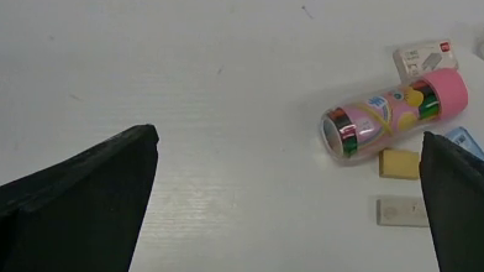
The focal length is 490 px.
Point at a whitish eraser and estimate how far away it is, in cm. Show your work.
Position in the image: (416, 59)
Opposite edges: (396, 65), (452, 52)
Span in pixels = √((452 − 396)² + (65 − 52)²) = 57 px
True span ≈ 5.4 cm
Distance = focal length × true span ÷ span in pixels = 490 × 5.4 ÷ 57 = 46.4 cm
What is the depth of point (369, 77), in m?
0.44
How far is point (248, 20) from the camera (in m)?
0.43
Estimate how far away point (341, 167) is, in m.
0.41
